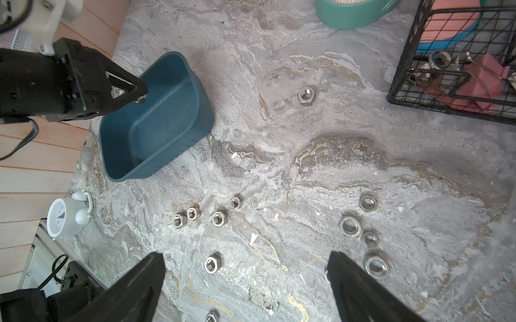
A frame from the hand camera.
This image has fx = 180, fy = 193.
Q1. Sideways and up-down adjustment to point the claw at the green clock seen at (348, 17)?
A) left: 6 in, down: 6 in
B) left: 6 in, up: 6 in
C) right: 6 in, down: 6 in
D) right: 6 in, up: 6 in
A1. D

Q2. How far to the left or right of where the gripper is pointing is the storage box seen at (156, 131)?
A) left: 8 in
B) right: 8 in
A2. A

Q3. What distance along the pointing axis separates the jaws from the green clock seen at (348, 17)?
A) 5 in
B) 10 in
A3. B

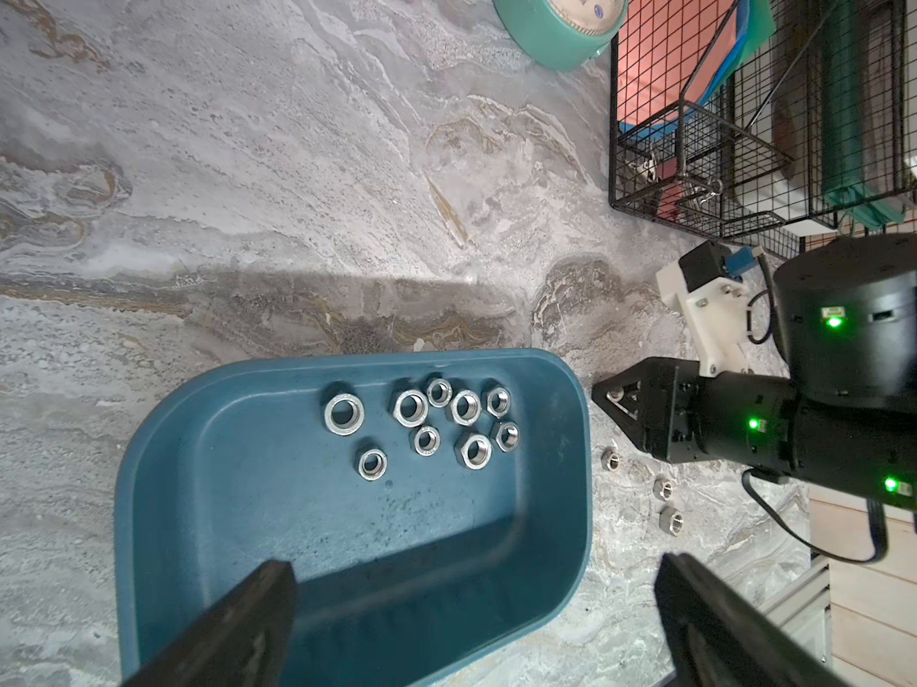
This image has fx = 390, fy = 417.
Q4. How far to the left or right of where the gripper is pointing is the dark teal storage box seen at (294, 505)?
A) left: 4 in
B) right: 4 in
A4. A

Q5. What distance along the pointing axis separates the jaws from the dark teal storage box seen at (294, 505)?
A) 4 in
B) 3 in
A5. A

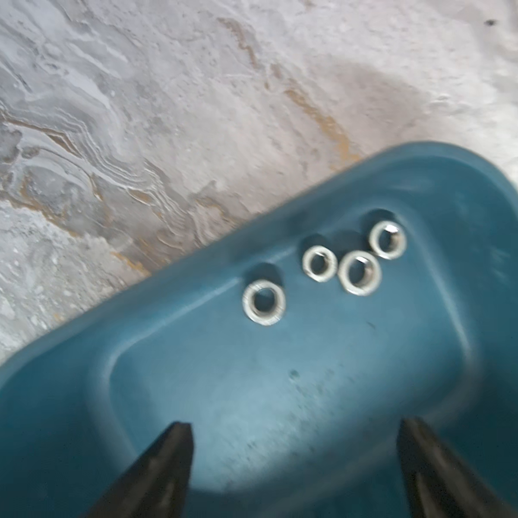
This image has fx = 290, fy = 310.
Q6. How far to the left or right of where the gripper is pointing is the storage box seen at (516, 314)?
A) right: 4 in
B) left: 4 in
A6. A

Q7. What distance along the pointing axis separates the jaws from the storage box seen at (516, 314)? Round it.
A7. 2 in

